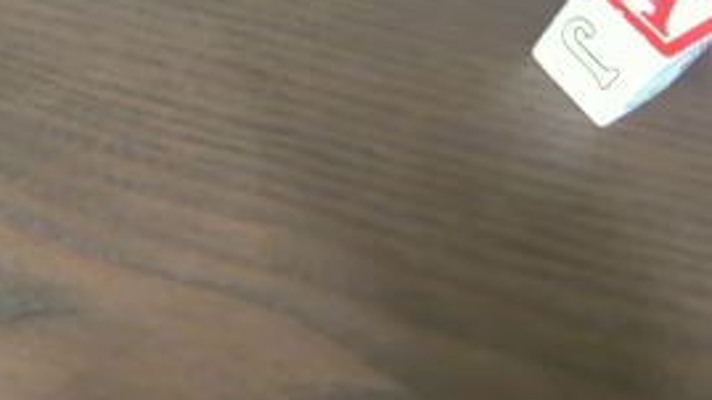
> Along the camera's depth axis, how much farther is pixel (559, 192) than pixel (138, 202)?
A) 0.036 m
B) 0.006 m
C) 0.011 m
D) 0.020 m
A)
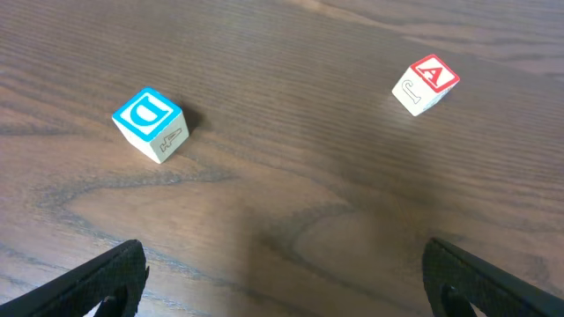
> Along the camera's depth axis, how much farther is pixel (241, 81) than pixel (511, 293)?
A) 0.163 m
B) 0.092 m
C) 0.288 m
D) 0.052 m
A)
